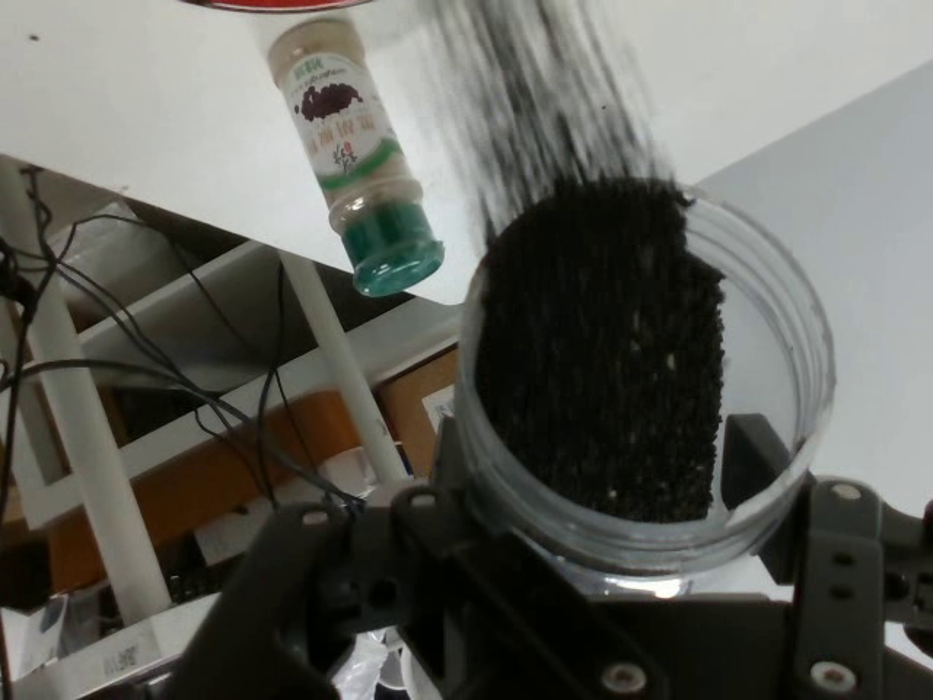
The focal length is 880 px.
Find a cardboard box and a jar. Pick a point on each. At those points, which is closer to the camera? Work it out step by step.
Cardboard box: pixel (416, 400), depth ≈ 136.0 cm
Jar: pixel (371, 190), depth ≈ 32.8 cm
Comparison: 32.8 < 136.0
Closer to the camera: jar
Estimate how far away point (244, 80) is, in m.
0.357
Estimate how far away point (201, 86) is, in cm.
35.0
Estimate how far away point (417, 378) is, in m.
1.360
